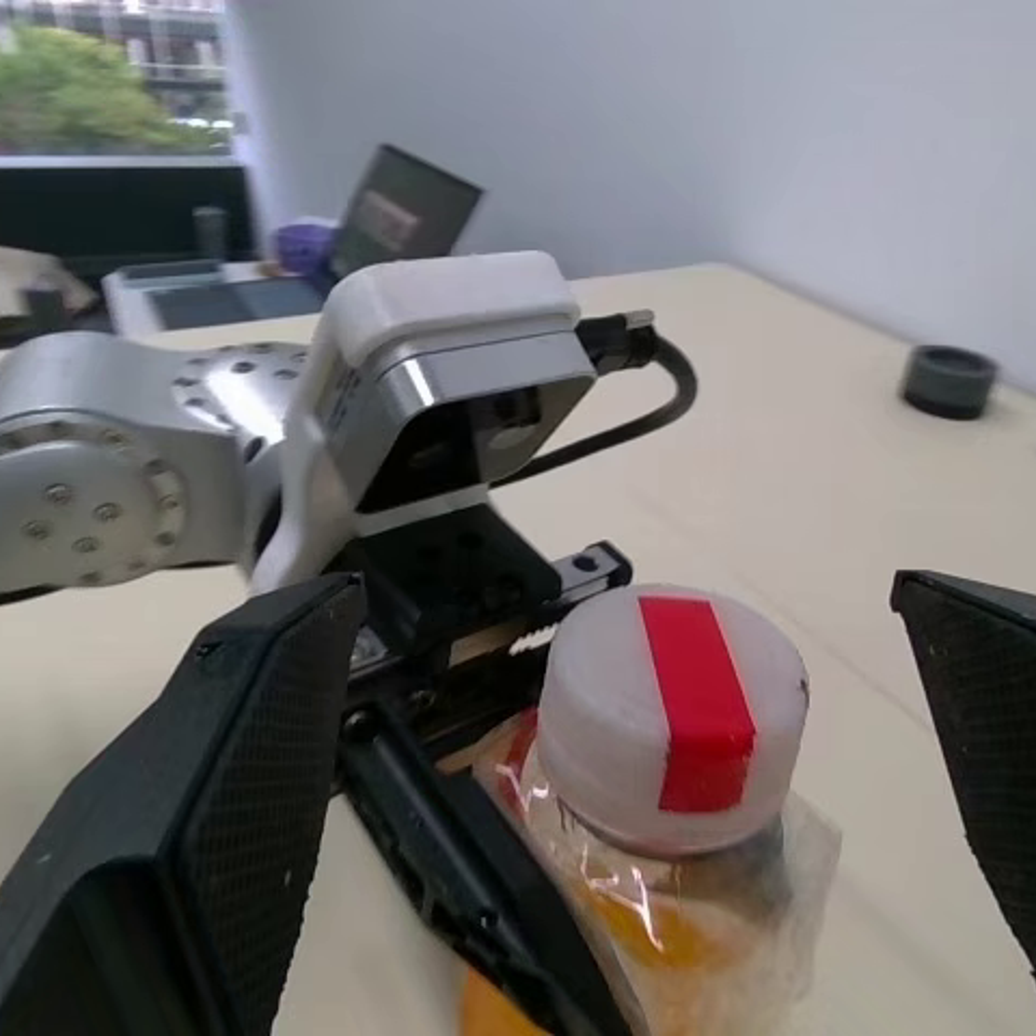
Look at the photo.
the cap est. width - 0.036 m.
